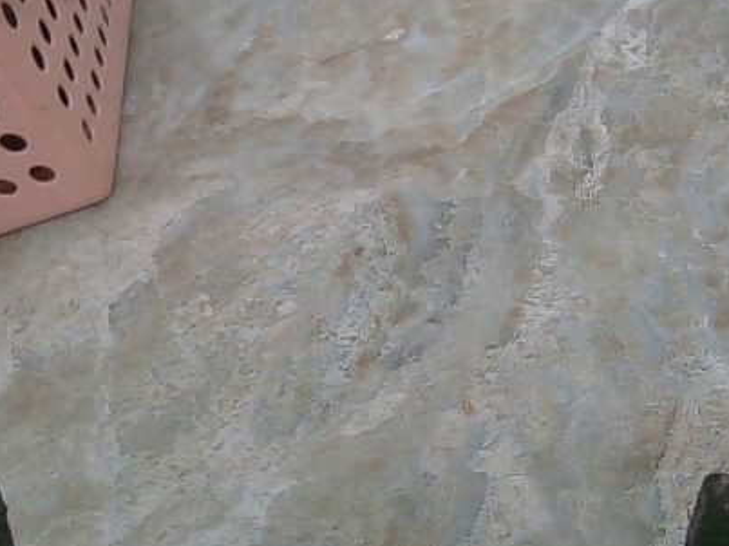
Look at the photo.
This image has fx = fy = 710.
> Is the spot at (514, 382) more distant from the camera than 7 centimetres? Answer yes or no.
yes
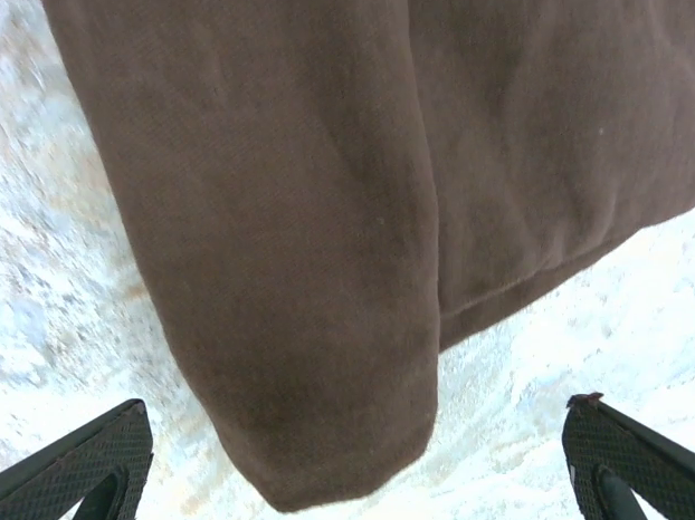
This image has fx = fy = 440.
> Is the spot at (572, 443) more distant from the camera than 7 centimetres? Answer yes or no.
yes
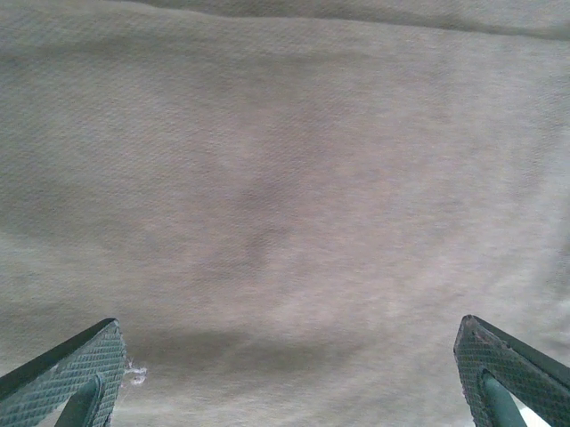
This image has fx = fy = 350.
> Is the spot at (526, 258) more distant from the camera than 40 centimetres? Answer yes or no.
no
